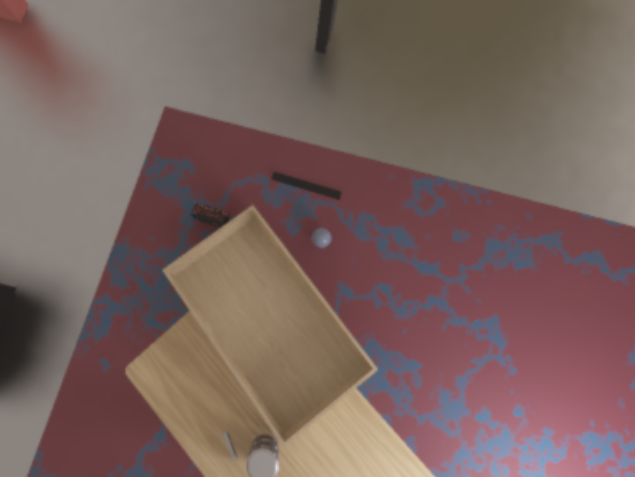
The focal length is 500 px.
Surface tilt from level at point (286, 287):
0 degrees
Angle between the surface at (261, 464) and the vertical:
90 degrees
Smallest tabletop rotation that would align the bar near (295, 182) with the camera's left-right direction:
17 degrees
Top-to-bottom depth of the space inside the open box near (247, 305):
3.0 in
